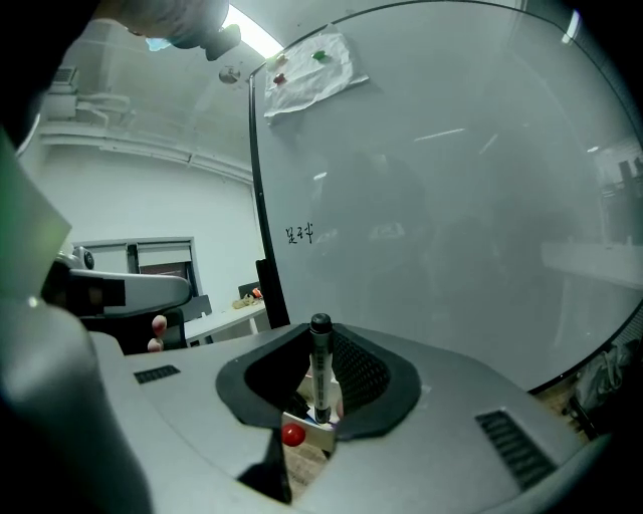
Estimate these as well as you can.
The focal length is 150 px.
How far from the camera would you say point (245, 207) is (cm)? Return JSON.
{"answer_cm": 241.9}
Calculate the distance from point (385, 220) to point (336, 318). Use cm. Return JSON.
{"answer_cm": 14.8}
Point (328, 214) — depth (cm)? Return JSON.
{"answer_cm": 19.9}
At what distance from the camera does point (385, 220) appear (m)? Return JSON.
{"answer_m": 0.168}
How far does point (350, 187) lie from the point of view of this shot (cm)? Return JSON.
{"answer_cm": 18.2}
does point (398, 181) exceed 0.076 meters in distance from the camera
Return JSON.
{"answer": true}
